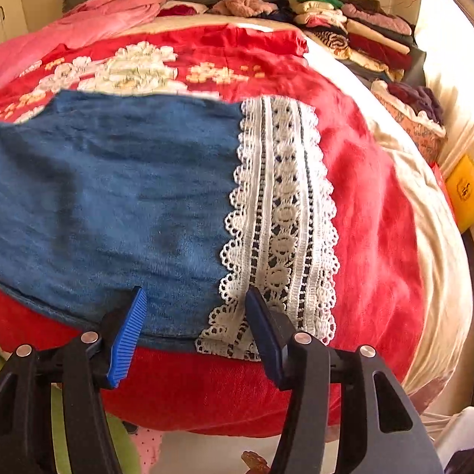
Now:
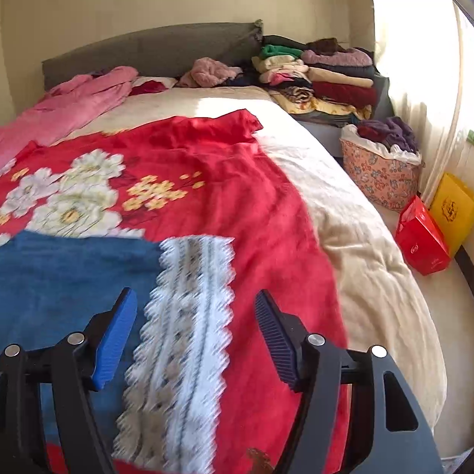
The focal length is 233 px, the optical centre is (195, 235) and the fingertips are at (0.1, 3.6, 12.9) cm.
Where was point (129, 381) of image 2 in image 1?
[230, 231]
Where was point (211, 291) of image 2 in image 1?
[304, 142]
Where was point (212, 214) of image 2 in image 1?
[286, 91]
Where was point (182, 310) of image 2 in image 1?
[279, 155]
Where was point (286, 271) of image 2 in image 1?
[358, 146]
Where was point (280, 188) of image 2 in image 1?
[338, 92]
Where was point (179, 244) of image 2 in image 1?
[261, 99]
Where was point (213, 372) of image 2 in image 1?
[325, 217]
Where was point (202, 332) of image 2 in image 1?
[305, 176]
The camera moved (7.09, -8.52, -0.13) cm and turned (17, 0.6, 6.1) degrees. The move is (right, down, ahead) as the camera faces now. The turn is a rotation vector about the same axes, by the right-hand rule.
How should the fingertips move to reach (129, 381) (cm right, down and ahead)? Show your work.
In image 1: (230, 231)
Lens distortion: too large to triangulate
Depth by eye: about 14.2 cm
Right of the camera: about -4.9 cm
Down from the camera: about 10.8 cm
Offset = (right, down, depth) - fingertips = (-4.9, 10.8, 14.2) - (0.1, 3.6, 12.9) = (-5.0, 7.2, 1.3) cm
Between the fingers? no
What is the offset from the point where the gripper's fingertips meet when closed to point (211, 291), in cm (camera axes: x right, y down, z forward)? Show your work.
In image 1: (304, 142)
Lens distortion: too large to triangulate
Depth by eye: about 18.3 cm
Right of the camera = (x - centre x) * depth / focal length = (211 - 195) * 18.3 / 233 = 1.3 cm
Down from the camera = (y - centre y) * depth / focal length = (291 - 235) * 18.3 / 233 = 4.4 cm
Offset = (right, down, depth) - fingertips = (1.3, 4.4, 18.3) - (0.1, 3.6, 12.9) = (1.2, 0.8, 5.4) cm
Between the fingers? no
